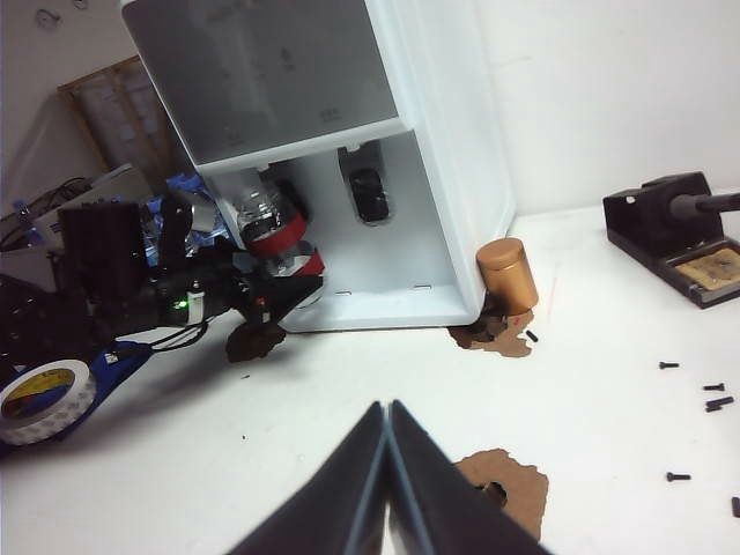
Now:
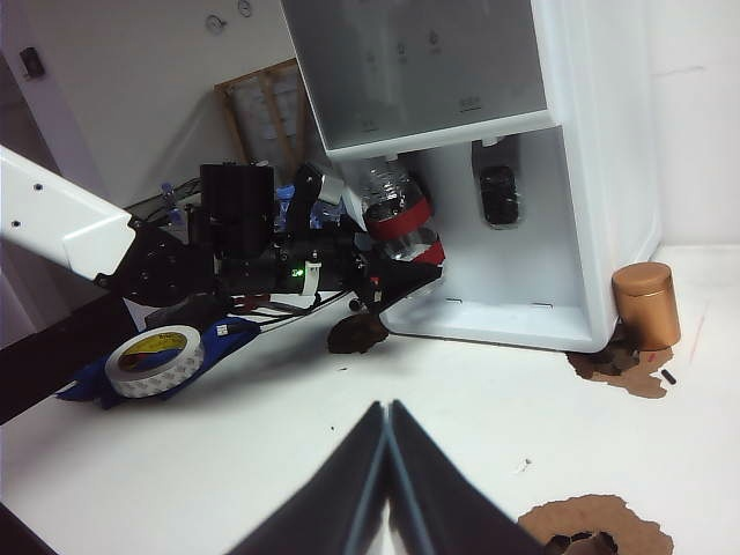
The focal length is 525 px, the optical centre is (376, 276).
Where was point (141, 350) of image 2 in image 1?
[25, 393]
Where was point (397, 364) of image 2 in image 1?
[298, 363]
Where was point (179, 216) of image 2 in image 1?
[39, 237]
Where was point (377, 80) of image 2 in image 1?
[237, 96]
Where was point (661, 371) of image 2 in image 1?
[526, 332]
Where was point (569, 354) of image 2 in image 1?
[450, 328]
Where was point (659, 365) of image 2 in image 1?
[524, 327]
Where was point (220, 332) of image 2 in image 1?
[109, 360]
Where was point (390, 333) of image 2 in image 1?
[287, 333]
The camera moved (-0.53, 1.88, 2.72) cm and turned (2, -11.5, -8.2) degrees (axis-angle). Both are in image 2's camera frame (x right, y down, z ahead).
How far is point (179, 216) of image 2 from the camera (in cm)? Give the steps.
Match in image 1: (39, 237)
Lens distortion: small
Corrected for the turn = (39, 237) rotated by (-2, 11.5, 8.2) degrees = (179, 222)
Disparity in y = 222 - 216 = 6 px, too small to triangulate
Depth by eye ≈ 210.2 cm
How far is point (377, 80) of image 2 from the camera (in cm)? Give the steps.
Match in image 1: (237, 96)
Lens distortion: small
Corrected for the turn = (237, 96) rotated by (-2, 11.5, 8.2) degrees = (371, 111)
Disparity in y = 111 - 80 = 31 px
Pixels from centre = 111 - 276 = -165 px
Depth = (focal length × move down - pixels from centre × move ahead) / disparity = (525 × 1.88 - (-165) × 2.72) / 31 = (987 - (-448.8)) / 31 = 1435.8 / 31 = 46.3 cm
